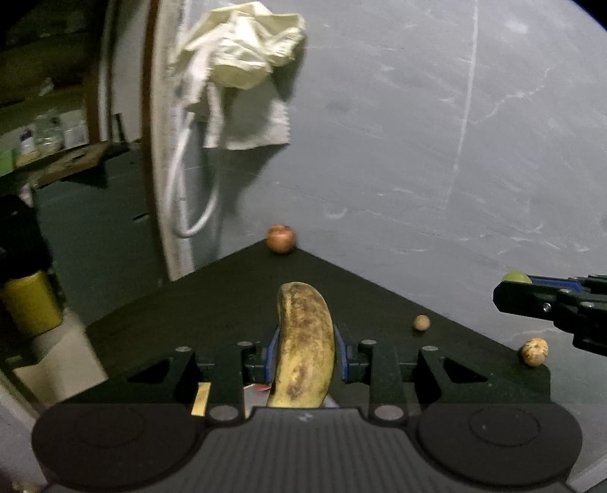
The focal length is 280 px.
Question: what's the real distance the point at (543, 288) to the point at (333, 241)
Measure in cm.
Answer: Approx. 48.5 cm

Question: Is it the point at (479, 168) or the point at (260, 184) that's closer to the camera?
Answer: The point at (479, 168)

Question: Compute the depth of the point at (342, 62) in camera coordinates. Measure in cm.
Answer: Approx. 41.3 cm

